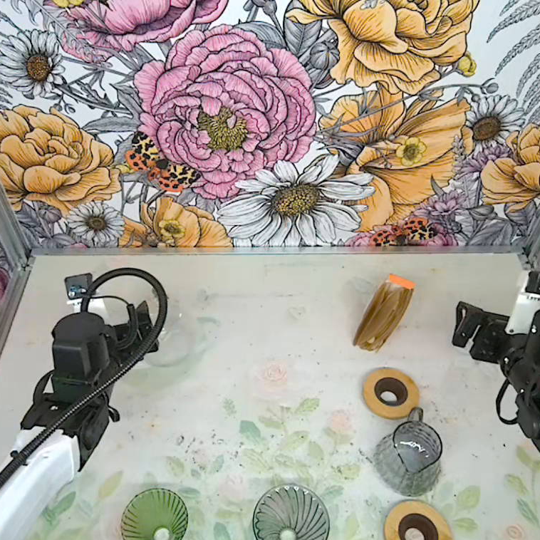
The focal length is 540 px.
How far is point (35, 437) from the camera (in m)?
0.576
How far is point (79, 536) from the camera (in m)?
0.842
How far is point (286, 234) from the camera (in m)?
1.264
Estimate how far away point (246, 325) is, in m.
1.116
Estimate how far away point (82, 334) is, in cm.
63.3
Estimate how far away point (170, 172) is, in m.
1.127
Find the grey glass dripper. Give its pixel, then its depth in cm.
(291, 523), 83.0 cm
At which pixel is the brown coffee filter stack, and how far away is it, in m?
(385, 312), 1.044 m
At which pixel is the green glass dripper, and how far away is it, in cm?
(155, 521), 81.8 cm
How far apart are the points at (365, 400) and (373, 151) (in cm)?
49.8
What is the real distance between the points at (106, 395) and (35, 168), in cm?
65.4
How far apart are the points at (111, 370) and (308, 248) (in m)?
0.704
